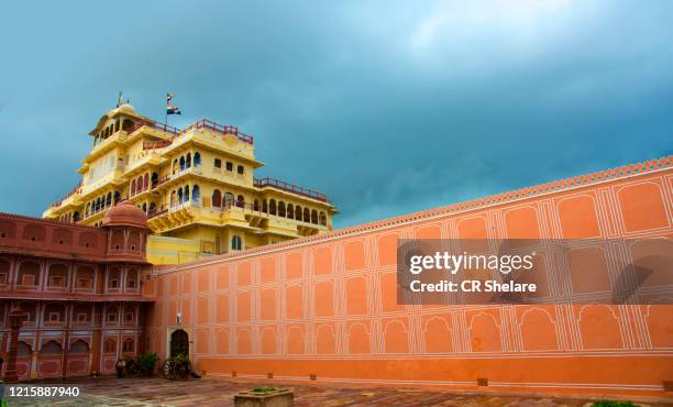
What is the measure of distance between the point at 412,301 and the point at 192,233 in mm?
19082

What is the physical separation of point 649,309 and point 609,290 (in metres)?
0.87

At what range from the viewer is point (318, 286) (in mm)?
16812

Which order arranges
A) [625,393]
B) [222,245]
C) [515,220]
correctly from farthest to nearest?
[222,245], [515,220], [625,393]

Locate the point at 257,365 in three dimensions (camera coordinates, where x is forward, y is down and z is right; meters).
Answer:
(18.09, 6.43, -3.12)

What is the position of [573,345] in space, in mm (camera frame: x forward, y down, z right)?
(11297, 3525, 5866)

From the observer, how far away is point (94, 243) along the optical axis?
22.9 m

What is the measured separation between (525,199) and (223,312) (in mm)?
13467

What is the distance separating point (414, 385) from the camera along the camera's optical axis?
13.6 metres

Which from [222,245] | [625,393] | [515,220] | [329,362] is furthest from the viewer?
[222,245]

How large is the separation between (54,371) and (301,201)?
20.3 metres

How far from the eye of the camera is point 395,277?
48.6ft

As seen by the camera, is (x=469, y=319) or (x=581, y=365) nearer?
(x=581, y=365)

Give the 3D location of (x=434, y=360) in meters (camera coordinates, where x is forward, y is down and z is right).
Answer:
(13.43, 4.61, 2.90)

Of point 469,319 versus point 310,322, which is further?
point 310,322

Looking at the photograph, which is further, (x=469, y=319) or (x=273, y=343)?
(x=273, y=343)

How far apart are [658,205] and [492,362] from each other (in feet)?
18.6

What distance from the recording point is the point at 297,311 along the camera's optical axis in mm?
17234

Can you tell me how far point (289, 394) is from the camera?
9914mm

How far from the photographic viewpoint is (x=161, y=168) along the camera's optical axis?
32.6m

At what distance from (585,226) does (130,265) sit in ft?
68.1

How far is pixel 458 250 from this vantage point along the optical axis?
1382cm

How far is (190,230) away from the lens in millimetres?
29562
